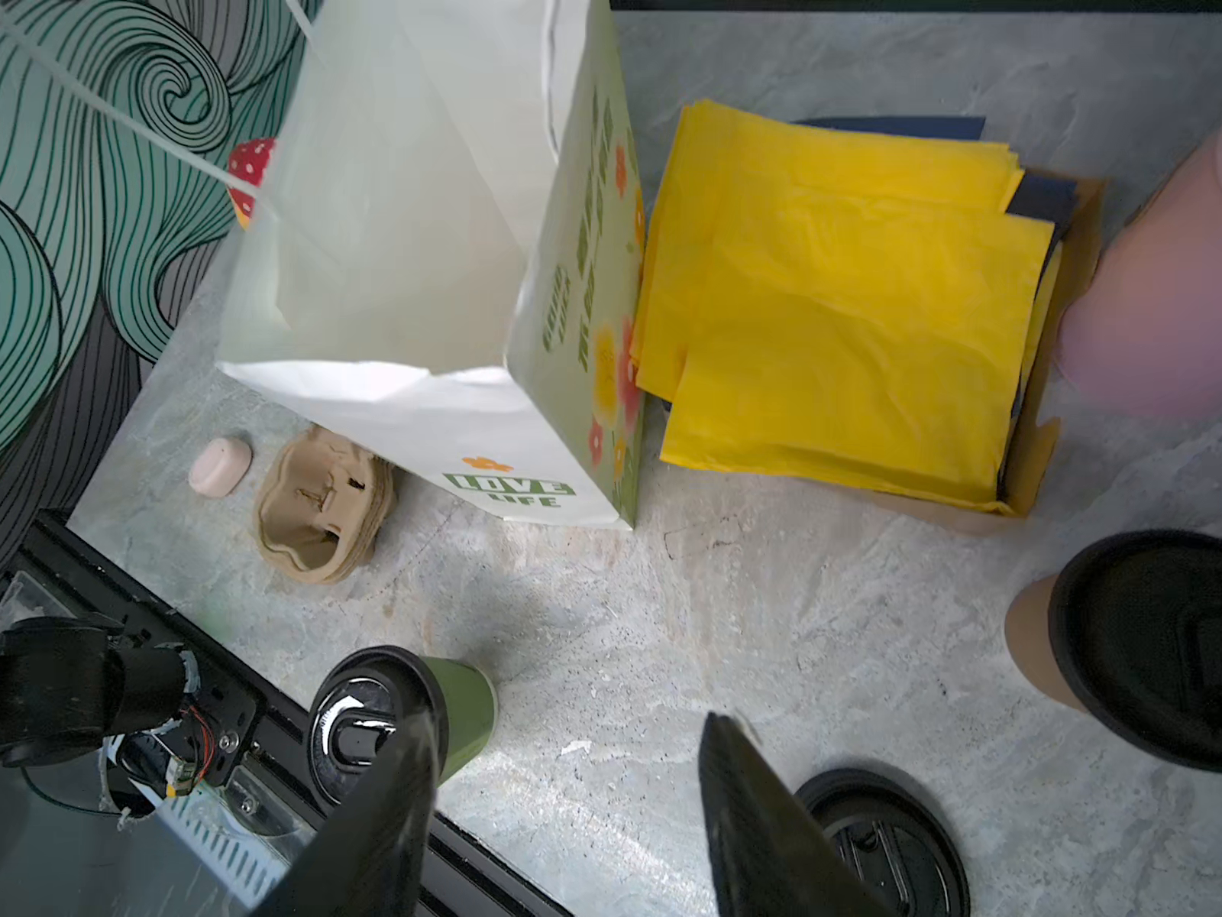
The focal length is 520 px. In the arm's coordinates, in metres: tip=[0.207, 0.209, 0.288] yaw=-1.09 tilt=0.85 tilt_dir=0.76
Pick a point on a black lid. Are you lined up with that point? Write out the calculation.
Black lid: pixel (1161, 619)
Where the gripper would land if lowered straight down: (682, 672)
Error right in the picture ≈ 0.202 m
Error up in the picture ≈ 0.024 m
Picture right, in the arm's axes = (cos(yaw), sin(yaw)) = (cos(-1.09), sin(-1.09)) = (0.462, -0.887)
Picture up, in the arm's axes = (-sin(yaw), cos(yaw)) = (0.887, 0.462)
Move = error right × picture right + error up × picture up = 0.202 × (0.462, -0.887) + 0.024 × (0.887, 0.462) = (0.115, -0.168) m
New position = tip + move = (0.207, 0.209) + (0.115, -0.168) = (0.322, 0.041) m
Length of the move = √(0.115² + (-0.168)²) = 0.204 m
Lined up (within 0.02 m)? 0.204 ≥ 0.02, so no
